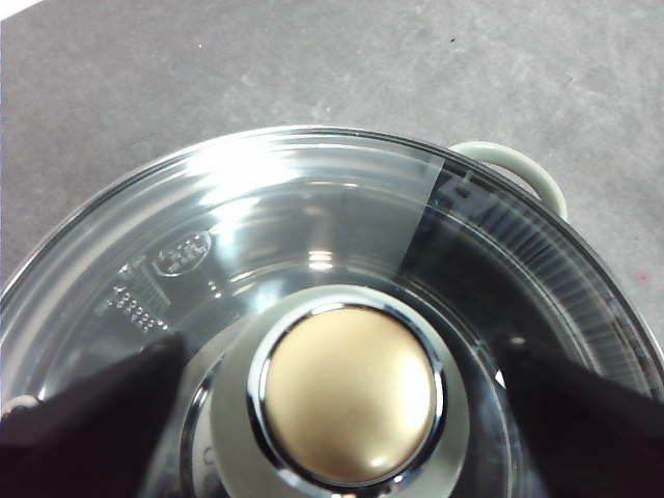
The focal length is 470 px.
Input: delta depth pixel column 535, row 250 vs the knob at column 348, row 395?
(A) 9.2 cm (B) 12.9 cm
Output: (A) 9.2 cm
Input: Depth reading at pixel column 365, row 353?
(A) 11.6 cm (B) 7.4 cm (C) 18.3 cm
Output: (A) 11.6 cm
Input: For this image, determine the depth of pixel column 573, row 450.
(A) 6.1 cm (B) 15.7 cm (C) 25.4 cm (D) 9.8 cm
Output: (D) 9.8 cm
